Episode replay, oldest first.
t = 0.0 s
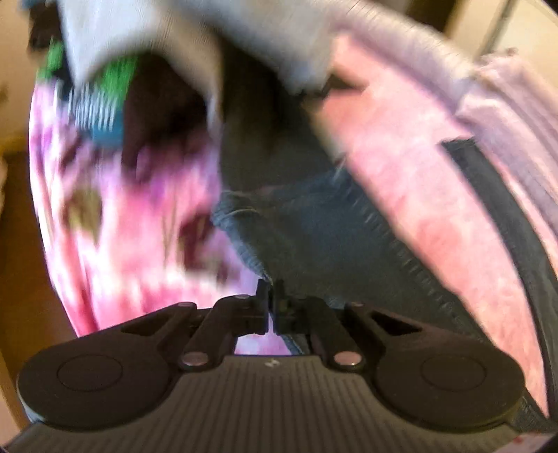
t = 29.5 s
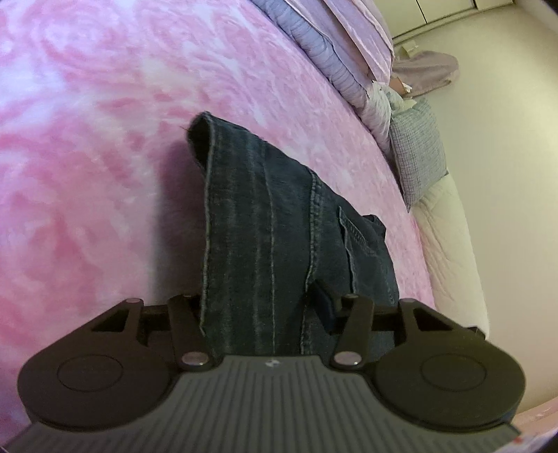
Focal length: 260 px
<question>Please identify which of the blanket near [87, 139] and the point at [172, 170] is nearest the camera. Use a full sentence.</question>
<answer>Weighing the blanket near [87, 139] against the point at [172, 170] for camera distance, the nearer is the blanket near [87, 139].</answer>
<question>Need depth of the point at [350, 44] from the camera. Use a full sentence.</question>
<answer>The distance between the lens and the point at [350, 44] is 53.1cm.</answer>
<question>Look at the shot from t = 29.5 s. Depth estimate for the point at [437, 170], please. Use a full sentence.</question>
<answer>The distance between the lens and the point at [437, 170] is 102.9cm.</answer>
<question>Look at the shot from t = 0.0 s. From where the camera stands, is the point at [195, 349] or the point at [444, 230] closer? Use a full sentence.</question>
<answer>Comparing how far the point at [195, 349] and the point at [444, 230] are from the camera, the nearer is the point at [195, 349].</answer>
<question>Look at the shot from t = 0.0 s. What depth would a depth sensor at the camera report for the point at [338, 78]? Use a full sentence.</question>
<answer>The estimated depth of the point at [338, 78] from the camera is 45.0cm.</answer>
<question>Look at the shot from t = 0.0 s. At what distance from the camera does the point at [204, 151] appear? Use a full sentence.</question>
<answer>Seen from the camera, the point at [204, 151] lies at a depth of 25.8cm.</answer>
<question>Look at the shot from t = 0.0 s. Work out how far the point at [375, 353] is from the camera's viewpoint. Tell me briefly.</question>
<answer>The scene depth at the point at [375, 353] is 6.6cm.</answer>
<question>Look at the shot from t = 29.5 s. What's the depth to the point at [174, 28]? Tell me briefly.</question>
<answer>Measured from the camera, the point at [174, 28] is 19.4cm away.</answer>
